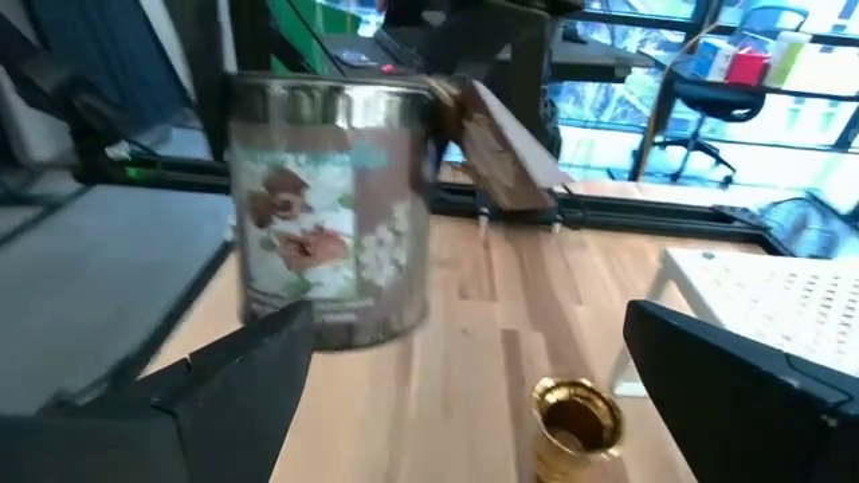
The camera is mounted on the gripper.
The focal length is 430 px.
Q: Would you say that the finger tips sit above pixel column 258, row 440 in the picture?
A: yes
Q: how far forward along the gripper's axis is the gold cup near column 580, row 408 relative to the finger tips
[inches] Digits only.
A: 1.3
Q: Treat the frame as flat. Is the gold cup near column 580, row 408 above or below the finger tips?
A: below
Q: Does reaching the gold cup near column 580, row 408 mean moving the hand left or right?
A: right
